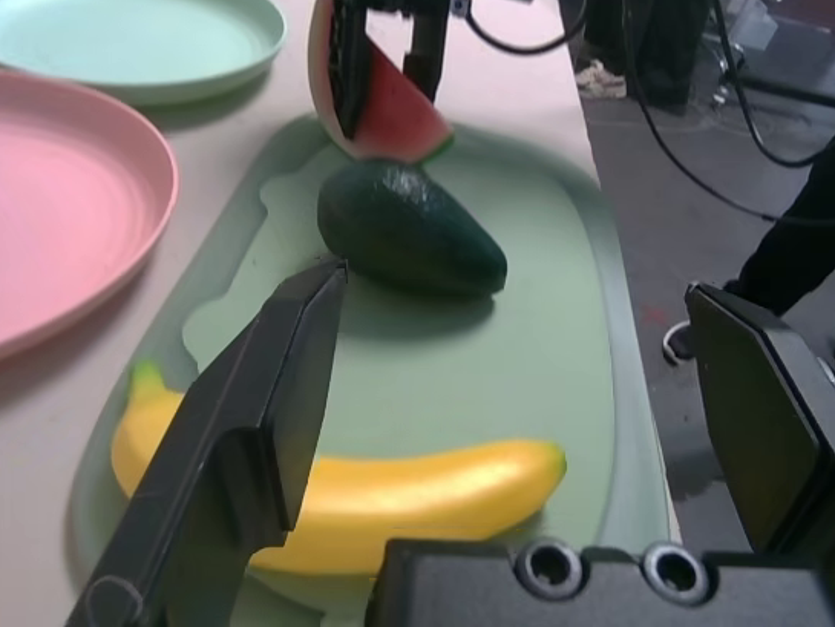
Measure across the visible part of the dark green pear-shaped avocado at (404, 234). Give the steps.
True size ~ 8.1 cm
Endpoints: (338, 173), (470, 296)
Apparent size = sqrt((470 - 338)**2 + (296 - 173)**2) = 180 px
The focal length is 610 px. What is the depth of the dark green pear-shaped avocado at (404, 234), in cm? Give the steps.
Distance from the camera = focal length * true size / apparent size = 610 * 8.1 / 180 = 27.4 cm
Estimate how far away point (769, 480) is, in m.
0.090
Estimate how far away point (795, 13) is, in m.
2.915
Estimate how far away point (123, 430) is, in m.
0.186
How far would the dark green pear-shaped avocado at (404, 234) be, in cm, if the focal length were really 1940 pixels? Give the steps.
Distance from the camera = focal length * true size / apparent size = 1940 * 8.1 / 180 = 87.3 cm
